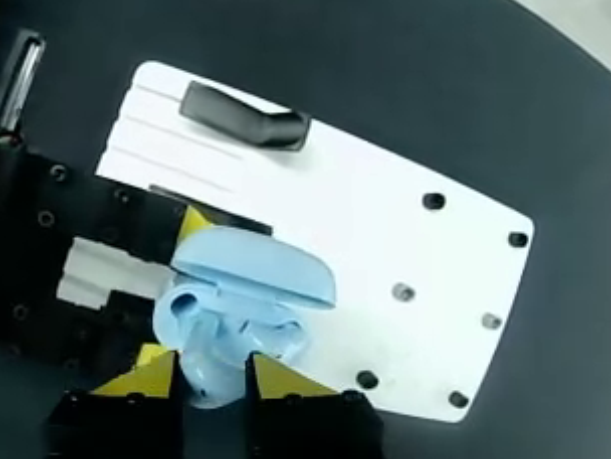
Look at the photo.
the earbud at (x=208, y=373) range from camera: 10.0 centimeters
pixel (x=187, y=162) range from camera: 23.4 centimeters
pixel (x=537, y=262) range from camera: 30.5 centimeters
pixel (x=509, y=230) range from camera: 28.6 centimeters
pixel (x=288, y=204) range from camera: 24.8 centimeters
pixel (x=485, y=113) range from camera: 28.8 centimeters
